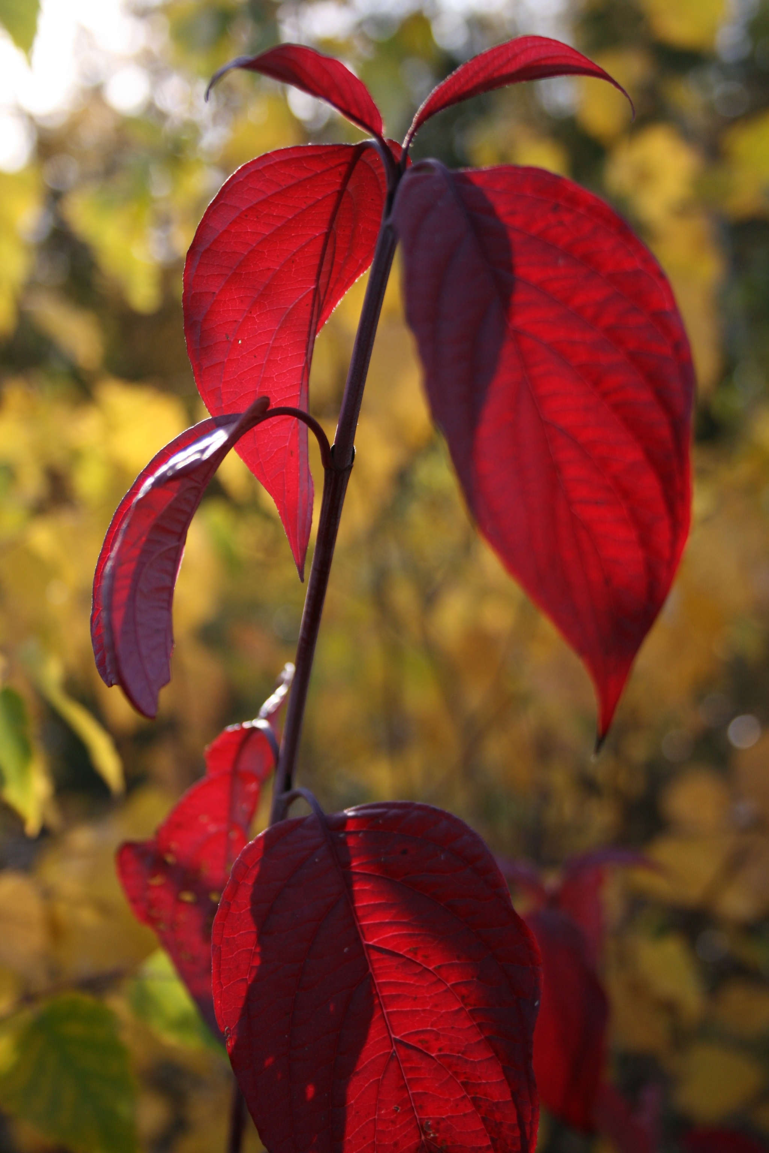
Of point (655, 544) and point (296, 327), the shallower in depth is point (655, 544).
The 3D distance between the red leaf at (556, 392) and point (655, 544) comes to 2.5 centimetres.
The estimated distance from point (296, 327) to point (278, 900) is 9.3 centimetres.
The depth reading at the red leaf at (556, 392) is 15.7 centimetres.
